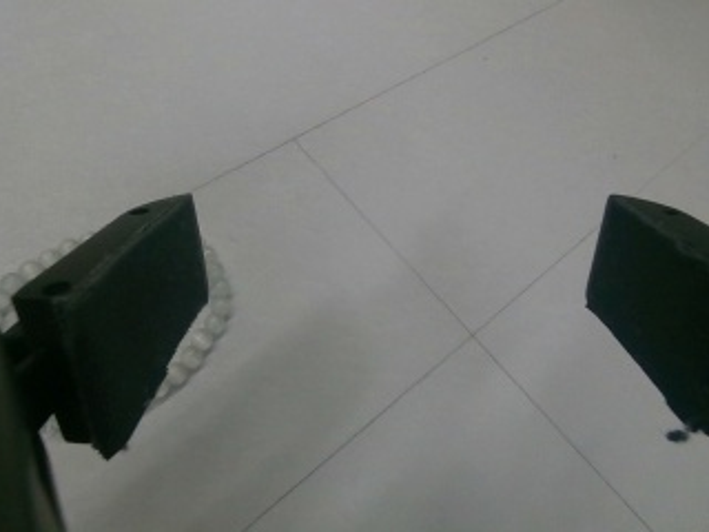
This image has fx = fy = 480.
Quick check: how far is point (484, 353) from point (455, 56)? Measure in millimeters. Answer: Approx. 131 millimeters.
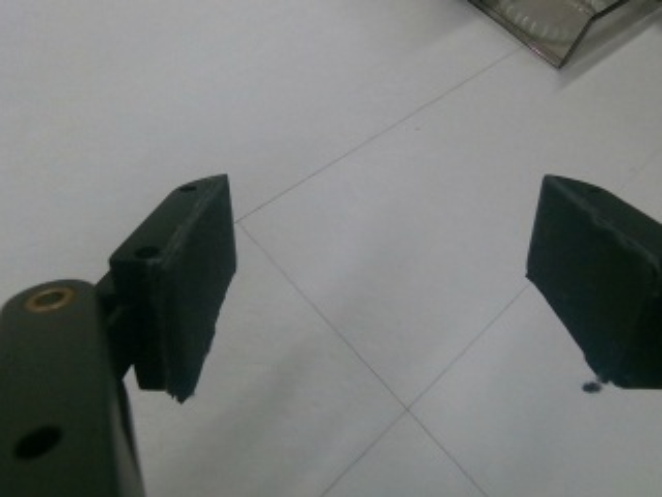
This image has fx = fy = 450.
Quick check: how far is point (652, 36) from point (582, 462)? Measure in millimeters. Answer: Approx. 266 millimeters.
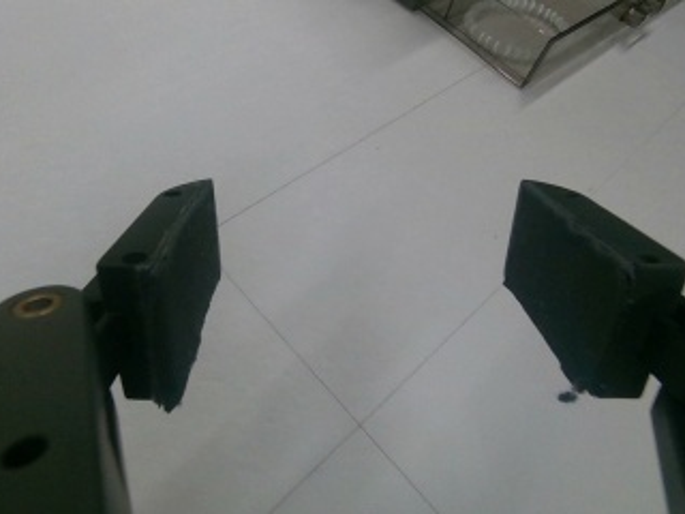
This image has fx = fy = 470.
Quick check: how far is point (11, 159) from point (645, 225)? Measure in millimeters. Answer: Approx. 282 millimeters.
